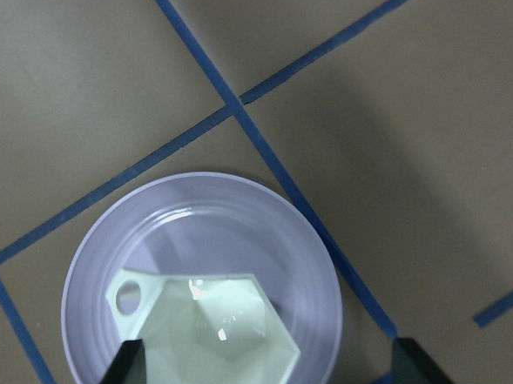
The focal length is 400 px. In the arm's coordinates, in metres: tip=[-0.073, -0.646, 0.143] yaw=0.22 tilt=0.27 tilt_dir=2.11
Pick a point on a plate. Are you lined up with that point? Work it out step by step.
Plate: at (187, 223)
Where the gripper would land: (273, 305)
Error right in the picture ≈ -0.064 m
Error up in the picture ≈ 0.061 m
Picture right, in the arm's axes = (cos(yaw), sin(yaw)) = (cos(0.22), sin(0.22)) = (0.976, 0.218)
Picture up, in the arm's axes = (-sin(yaw), cos(yaw)) = (-0.218, 0.976)
Move = error right · picture right + error up · picture up = -0.064 · (0.976, 0.218) + 0.061 · (-0.218, 0.976) = (-0.076, 0.046) m
Goal = tip + move = (-0.073, -0.646) + (-0.076, 0.046) = (-0.149, -0.600) m
Length of the move = √((-0.076)² + 0.046²) = 0.089 m
Lined up (within 0.02 m)? 0.089 ≥ 0.02, so no
